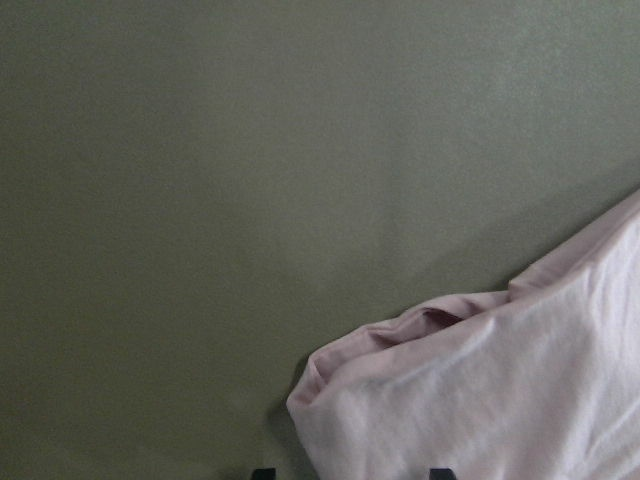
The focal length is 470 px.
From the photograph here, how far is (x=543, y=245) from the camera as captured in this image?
177 mm

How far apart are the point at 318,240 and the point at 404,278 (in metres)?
0.03

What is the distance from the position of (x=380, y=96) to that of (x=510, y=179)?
5.8 centimetres

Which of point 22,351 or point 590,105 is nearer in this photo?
point 22,351

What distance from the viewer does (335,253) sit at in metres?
0.16

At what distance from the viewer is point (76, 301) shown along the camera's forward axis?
15.1 cm

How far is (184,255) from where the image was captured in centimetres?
15.6

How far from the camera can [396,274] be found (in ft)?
0.55

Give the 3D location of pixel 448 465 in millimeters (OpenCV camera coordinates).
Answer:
(44, 76, 159)

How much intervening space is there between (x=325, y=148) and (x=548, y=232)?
91 mm

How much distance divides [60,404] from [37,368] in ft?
0.04

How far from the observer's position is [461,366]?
6.19 inches

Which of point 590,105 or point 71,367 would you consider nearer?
point 71,367

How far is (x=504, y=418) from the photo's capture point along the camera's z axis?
16.2 cm

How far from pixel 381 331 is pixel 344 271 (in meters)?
0.03

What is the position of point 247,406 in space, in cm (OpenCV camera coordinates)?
(-2.5, 5.6, 15.9)

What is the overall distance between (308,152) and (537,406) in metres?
0.12

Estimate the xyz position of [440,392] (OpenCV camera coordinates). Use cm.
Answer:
(4.1, 5.1, 15.9)

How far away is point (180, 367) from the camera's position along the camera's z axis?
0.16m

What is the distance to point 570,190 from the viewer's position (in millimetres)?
178
